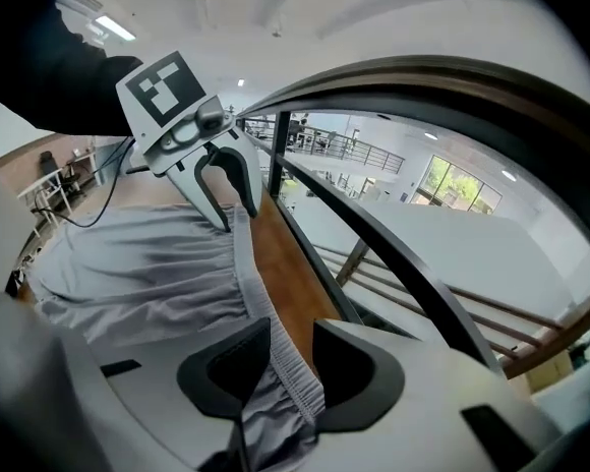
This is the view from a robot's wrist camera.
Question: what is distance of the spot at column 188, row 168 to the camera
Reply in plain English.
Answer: Relative to the camera, the spot at column 188, row 168 sits at a depth of 13.1cm.

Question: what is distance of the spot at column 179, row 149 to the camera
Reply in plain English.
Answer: Relative to the camera, the spot at column 179, row 149 sits at a depth of 12.0cm.

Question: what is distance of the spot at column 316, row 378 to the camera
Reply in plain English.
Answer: Relative to the camera, the spot at column 316, row 378 sits at a depth of 10.3cm.

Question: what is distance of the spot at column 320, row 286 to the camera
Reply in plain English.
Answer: Relative to the camera, the spot at column 320, row 286 sits at a depth of 19.9cm.

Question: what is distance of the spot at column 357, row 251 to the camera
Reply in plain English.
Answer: Relative to the camera, the spot at column 357, row 251 sits at a depth of 226.5cm.

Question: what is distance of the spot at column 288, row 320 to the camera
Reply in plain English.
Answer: Relative to the camera, the spot at column 288, row 320 sits at a depth of 14.8cm.

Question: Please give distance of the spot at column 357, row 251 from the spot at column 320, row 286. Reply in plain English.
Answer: Going straight from the spot at column 357, row 251 to the spot at column 320, row 286 covers 227.3cm.

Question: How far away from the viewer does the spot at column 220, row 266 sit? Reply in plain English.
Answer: Seen from the camera, the spot at column 220, row 266 lies at a depth of 17.8cm.

